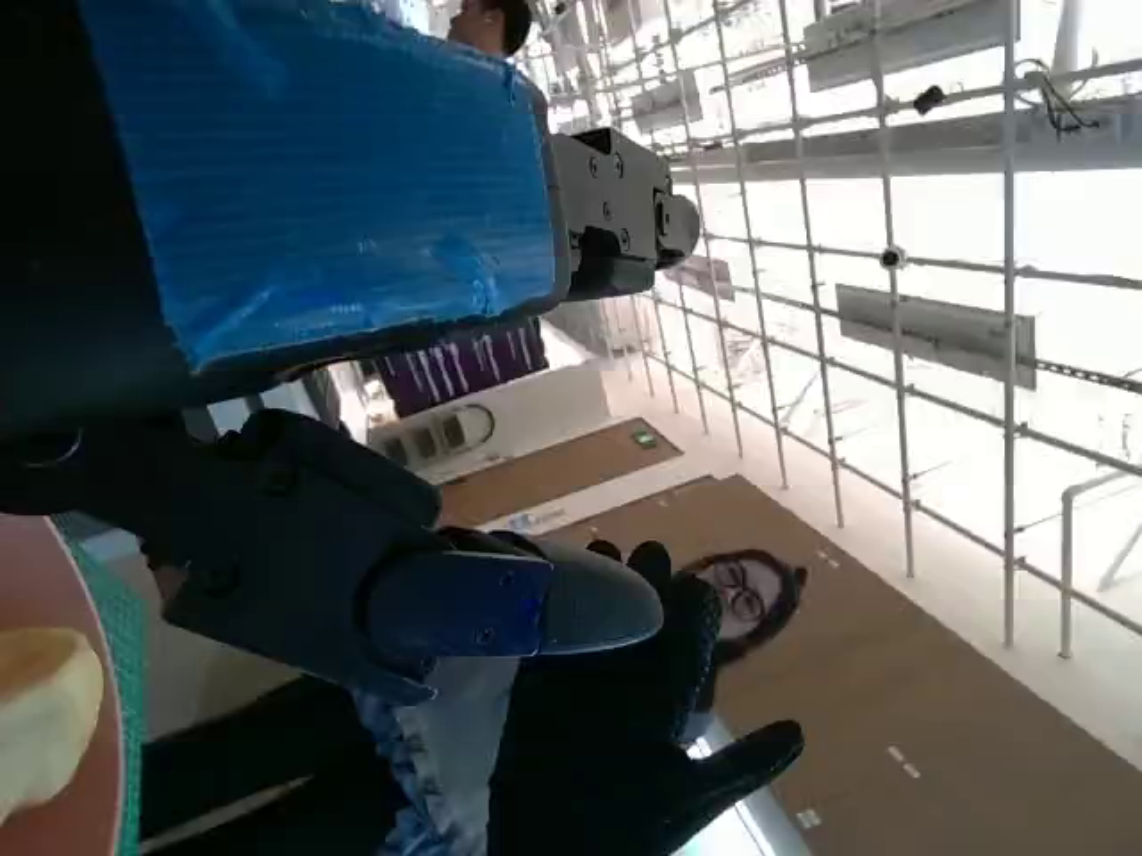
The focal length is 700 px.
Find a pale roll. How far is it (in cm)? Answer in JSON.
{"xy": [40, 723], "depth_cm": 21.7}
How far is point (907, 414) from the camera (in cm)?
333.5
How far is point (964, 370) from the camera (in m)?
2.90
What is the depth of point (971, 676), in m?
2.49
